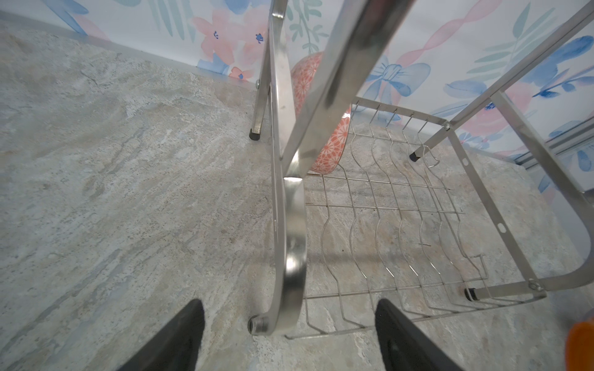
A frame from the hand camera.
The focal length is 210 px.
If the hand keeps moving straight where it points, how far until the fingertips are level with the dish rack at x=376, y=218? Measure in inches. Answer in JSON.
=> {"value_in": 7.9}
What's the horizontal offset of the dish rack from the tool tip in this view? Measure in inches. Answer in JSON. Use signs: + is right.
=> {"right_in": 5.1}
